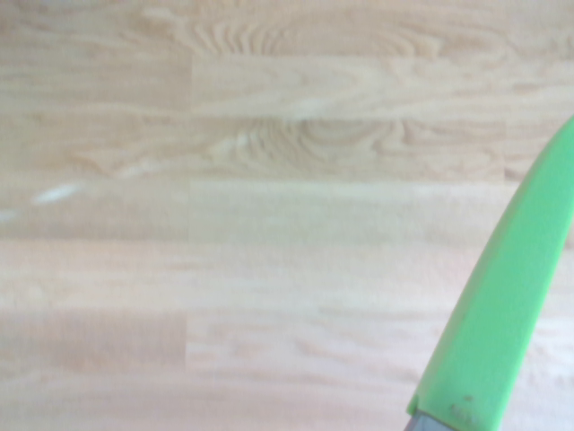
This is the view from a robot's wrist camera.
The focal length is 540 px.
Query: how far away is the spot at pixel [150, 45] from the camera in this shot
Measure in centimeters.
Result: ~43.1 centimeters.
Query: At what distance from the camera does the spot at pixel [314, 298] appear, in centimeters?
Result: ~42.8 centimeters.
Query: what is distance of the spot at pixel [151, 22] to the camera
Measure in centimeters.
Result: ~43.2 centimeters.
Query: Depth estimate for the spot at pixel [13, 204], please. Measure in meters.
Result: ~0.427 meters.
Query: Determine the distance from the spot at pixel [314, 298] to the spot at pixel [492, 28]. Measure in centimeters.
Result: ~25.7 centimeters.
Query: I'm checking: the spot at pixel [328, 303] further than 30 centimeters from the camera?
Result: Yes.
